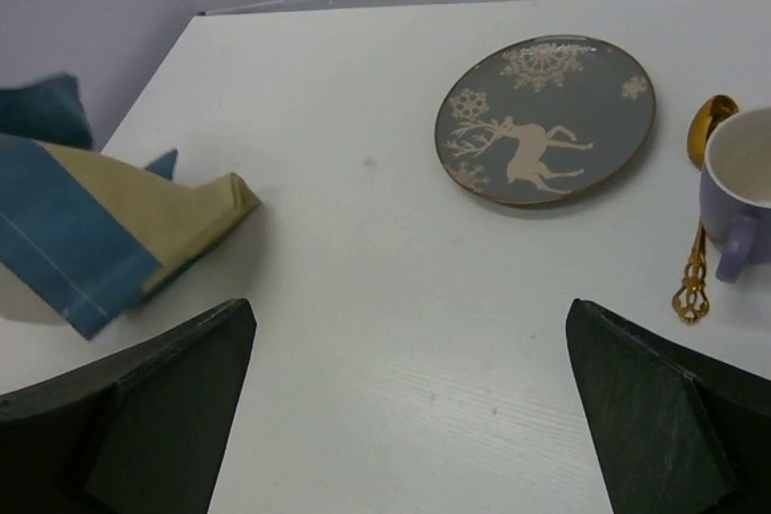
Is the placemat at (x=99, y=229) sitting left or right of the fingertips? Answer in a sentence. In this image, the placemat at (x=99, y=229) sits on the gripper's left.
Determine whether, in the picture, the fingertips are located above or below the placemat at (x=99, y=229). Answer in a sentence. The fingertips appear below the placemat at (x=99, y=229) in the picture.
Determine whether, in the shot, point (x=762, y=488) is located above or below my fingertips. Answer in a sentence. Point (x=762, y=488) appears below the fingertips in the shot.
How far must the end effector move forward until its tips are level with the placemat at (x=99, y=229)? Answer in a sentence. The approach depth from the fingertips to the placemat at (x=99, y=229) is about 0.196 metres.
